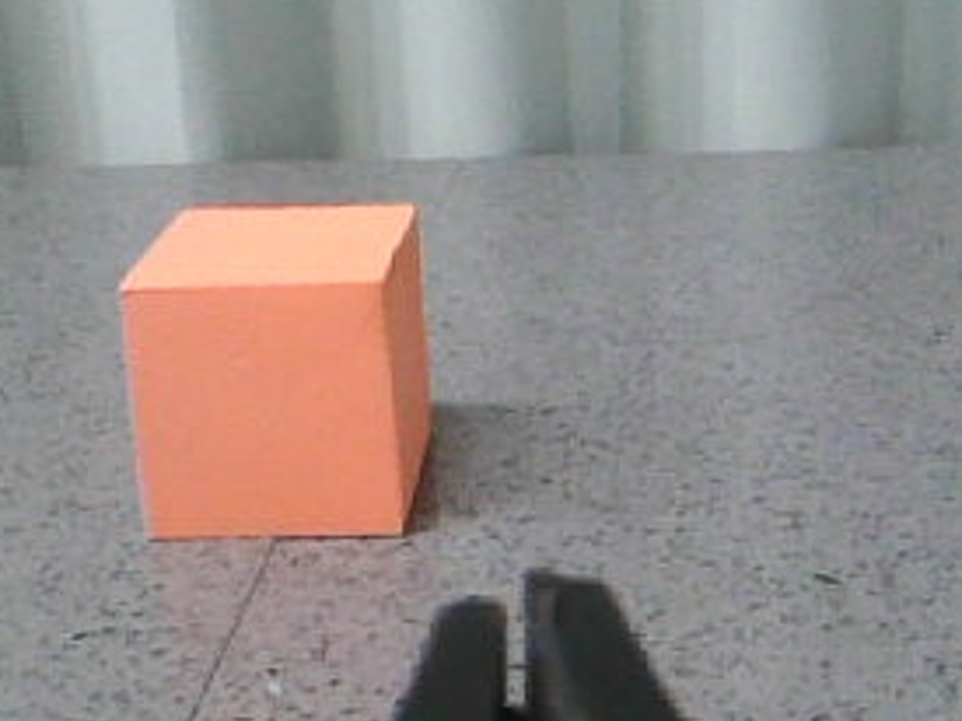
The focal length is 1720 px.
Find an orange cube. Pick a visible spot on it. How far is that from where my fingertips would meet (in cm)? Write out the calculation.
Where the fingertips would meet: pixel (540, 719), depth: about 11.7 cm
Orange cube: pixel (278, 348), depth: about 38.3 cm
Forward = object depth - fingertip depth = 38.3 - 11.7 = 26.6 cm
Right of the fingertips: about -5.2 cm
Down from the fingertips: about -0.9 cm
Total distance = sqrt(forward^2 + right^2 + down^2) = sqrt(26.6^2 + (-5.2)^2 + (-0.9)^2) = 27.1 cm
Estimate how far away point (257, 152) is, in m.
0.74
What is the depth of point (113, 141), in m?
0.74
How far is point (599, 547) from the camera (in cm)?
38.4
